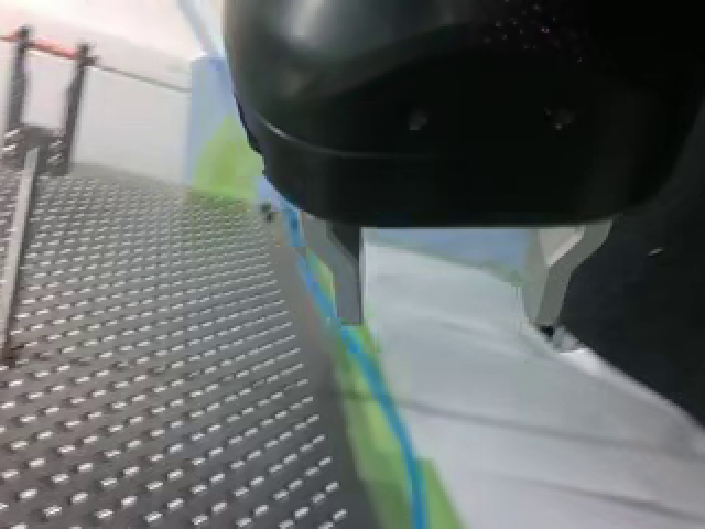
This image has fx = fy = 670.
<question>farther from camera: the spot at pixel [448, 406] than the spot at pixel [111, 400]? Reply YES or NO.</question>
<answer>YES</answer>
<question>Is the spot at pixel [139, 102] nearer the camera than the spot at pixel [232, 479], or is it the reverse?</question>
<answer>The spot at pixel [232, 479]</answer>
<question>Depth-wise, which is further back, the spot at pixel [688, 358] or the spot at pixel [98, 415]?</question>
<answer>The spot at pixel [688, 358]</answer>
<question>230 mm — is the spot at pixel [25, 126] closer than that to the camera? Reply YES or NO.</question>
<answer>NO</answer>
